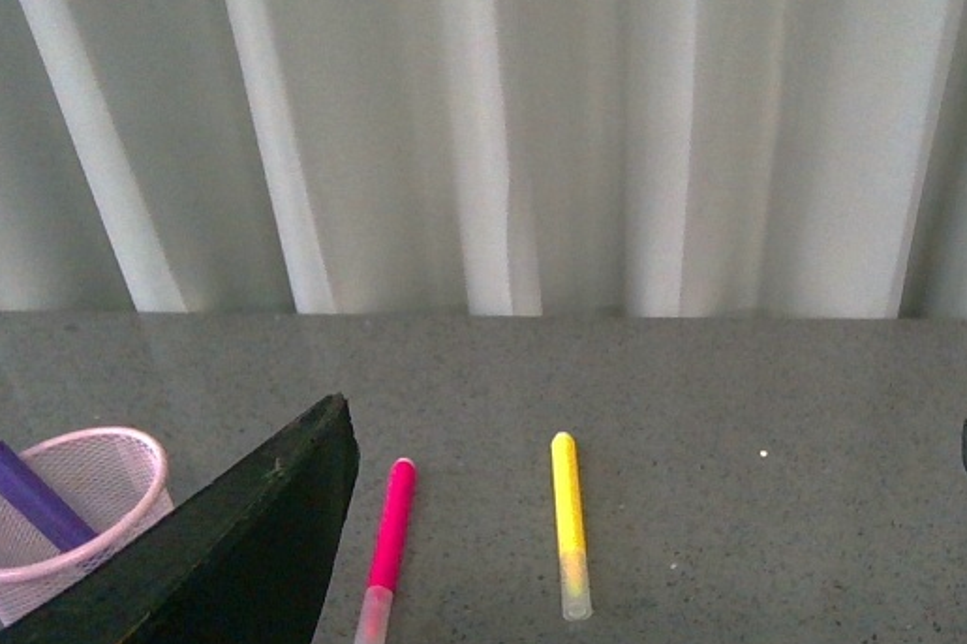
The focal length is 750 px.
- What's the left-right and up-down distance between where the gripper is pointing and the purple pen located at (10, 474)? Reply in plain English.
- Centering the claw on the purple pen located at (10, 474) means moving it 27.6 centimeters left and 19.0 centimeters down.
- what sideways move puts the gripper in line with the yellow marker? Reply in plain English.
- With respect to the gripper tips, the lateral displacement of the yellow marker is 2.0 centimeters left.
- up or down in the cam view to aim at the yellow marker
Reply in plain English.
- In the wrist camera frame, the gripper points at the yellow marker by going down.
- In gripper terms, how much left/right and up/down until the tool tip points at the pink pen located at (393, 526)? Reply in plain English.
- Getting the TCP in line with the pink pen located at (393, 526) takes 12.2 centimeters left and 28.6 centimeters down.
- After a 8.3 centimeters push forward along its pointing axis, is the end effector still shy of the purple pen located at (10, 474)?
- yes
